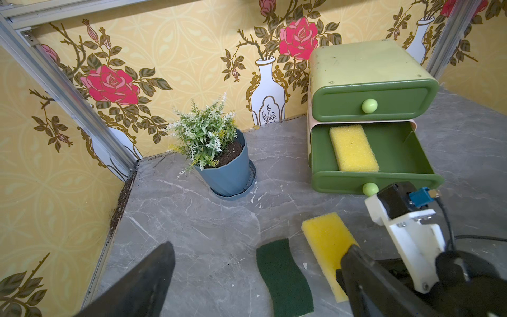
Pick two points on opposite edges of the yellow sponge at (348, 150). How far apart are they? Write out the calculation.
Actual span ≈ 6.4 cm
Opposite edges: (335, 154), (370, 145)
Apparent span = √((370 − 335)² + (154 − 145)²) = 36 px
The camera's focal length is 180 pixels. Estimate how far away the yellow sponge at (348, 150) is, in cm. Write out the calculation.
Distance from the camera = focal length × actual span / apparent span = 180 × 6.4 / 36 = 32.0 cm
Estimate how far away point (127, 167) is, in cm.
61.3
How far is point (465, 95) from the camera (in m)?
0.631
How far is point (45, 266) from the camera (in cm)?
33.8
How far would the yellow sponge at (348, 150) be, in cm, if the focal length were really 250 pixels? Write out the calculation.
Distance from the camera = focal length × actual span / apparent span = 250 × 6.4 / 36 = 44.4 cm
